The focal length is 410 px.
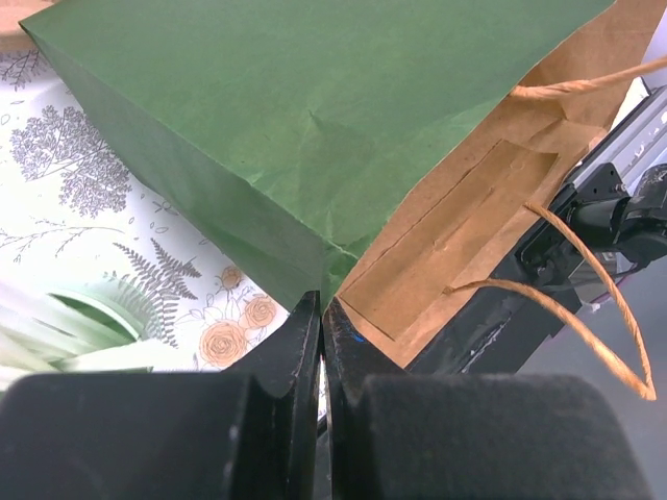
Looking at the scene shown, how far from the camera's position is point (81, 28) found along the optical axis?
0.216 metres

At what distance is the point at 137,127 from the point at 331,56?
92 millimetres

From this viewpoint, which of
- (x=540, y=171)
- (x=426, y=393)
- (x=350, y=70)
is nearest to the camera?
(x=426, y=393)

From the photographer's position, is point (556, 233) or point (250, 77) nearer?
point (250, 77)

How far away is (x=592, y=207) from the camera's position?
18.06 inches

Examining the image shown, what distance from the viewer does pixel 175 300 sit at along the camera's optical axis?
33.4cm

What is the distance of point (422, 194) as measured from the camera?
25.9cm

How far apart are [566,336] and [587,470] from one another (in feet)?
1.806

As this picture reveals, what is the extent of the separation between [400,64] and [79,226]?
27.6 cm

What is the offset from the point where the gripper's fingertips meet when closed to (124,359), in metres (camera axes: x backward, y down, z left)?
(-0.043, 0.032, 0.094)

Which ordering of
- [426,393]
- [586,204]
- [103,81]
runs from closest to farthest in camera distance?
[426,393], [103,81], [586,204]

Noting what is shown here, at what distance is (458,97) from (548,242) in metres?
0.416

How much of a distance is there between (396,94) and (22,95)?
0.995ft

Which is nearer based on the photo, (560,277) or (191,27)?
(191,27)

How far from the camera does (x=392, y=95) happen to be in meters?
0.133

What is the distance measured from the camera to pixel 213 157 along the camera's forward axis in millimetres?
135

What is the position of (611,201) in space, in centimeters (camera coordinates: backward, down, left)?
(-44.2, -5.7, -31.3)

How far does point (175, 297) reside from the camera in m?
0.334

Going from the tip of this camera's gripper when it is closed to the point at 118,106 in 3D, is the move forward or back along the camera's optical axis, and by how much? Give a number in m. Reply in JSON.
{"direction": "forward", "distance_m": 0.037}

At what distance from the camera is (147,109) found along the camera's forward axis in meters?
0.163

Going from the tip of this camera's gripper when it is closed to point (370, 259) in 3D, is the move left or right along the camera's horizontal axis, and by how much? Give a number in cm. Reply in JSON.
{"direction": "right", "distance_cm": 2.8}

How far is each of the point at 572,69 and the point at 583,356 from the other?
15.81 inches

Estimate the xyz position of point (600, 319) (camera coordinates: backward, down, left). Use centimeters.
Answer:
(-51.6, 8.4, -35.2)

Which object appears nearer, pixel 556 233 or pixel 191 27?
pixel 191 27

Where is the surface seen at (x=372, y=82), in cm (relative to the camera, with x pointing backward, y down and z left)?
(-14.0, -5.9, -1.6)

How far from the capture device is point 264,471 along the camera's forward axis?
0.045m

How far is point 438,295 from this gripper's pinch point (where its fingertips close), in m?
0.098
